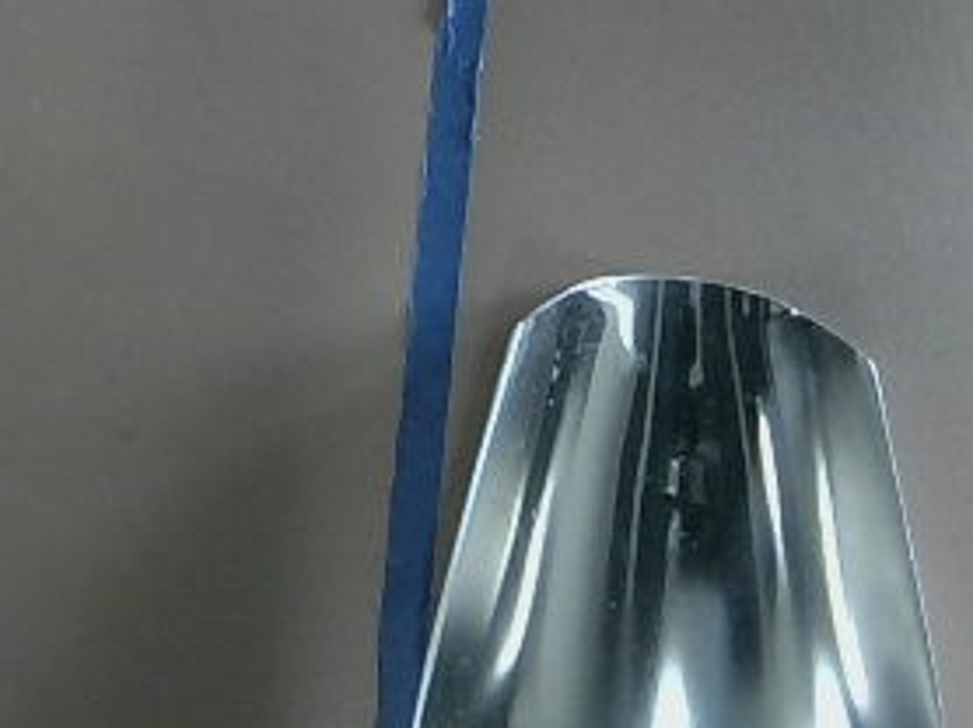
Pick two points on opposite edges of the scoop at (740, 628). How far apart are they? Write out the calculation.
Actual span ≈ 9.4 cm
Endpoints: (432, 628), (925, 628)
Apparent span = 925 - 432 = 493 px
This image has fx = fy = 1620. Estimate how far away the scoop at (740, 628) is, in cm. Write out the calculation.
Depth = focal length · actual span / apparent span = 1620 · 9.4 / 493 = 30.9 cm
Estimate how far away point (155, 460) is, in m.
0.344
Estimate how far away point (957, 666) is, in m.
0.328
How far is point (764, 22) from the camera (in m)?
0.341
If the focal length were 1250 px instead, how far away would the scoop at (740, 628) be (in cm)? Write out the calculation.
Depth = focal length · actual span / apparent span = 1250 · 9.4 / 493 = 23.8 cm
